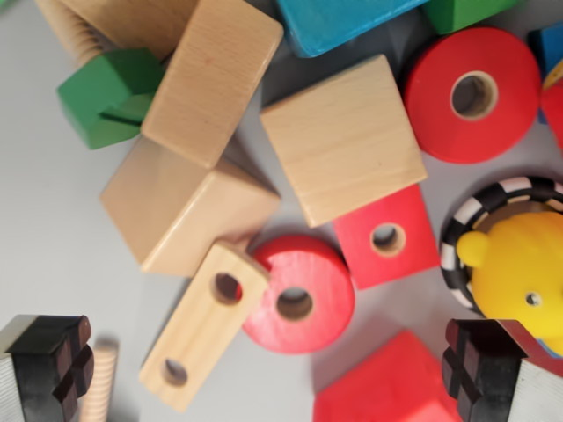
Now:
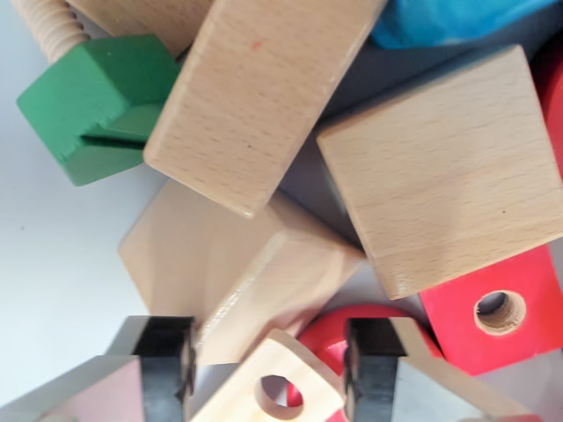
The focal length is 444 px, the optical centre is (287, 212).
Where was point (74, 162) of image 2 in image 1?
[93, 131]
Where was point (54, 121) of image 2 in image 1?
[84, 105]
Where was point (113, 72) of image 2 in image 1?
[121, 74]
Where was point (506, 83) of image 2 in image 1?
[375, 79]
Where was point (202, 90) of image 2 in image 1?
[176, 87]
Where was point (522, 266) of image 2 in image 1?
[405, 204]
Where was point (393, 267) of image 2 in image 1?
[311, 203]
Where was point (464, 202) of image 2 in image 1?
[354, 158]
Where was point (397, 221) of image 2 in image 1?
[311, 171]
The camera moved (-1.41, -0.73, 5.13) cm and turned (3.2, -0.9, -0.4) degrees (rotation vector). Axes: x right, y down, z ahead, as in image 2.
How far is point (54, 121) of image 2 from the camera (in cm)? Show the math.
In image 1: (84, 105)
Lens distortion: small
Without the rotation = (84, 105) rotated by (-3.2, 0.9, 0.4) degrees = (95, 130)
Parallax in x = 95 - 54 = 41 px
Pixels from centre = 95 - 287 = -192 px
Depth = (focal length * move right - pixels from centre * move ahead) / parallax = (444 * (-1.41) - (-192) * 5.13) / 41 = (-626.04 - (-984.96)) / 41 = 358.92 / 41 = 8.8 cm
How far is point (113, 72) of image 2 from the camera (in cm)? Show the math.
In image 1: (121, 74)
Lens distortion: small
Without the rotation = (121, 74) rotated by (-3.2, 0.9, 0.4) degrees = (132, 100)
Parallax in y = 100 - 72 = 28 px
Pixels from centre = 100 - 212 = -112 px
Depth = (focal length * move down - pixels from centre * move ahead) / parallax = (444 * (-0.73) - (-112) * 5.13) / 28 = (-324.12 - (-574.56)) / 28 = 250.44 / 28 = 8.9 cm
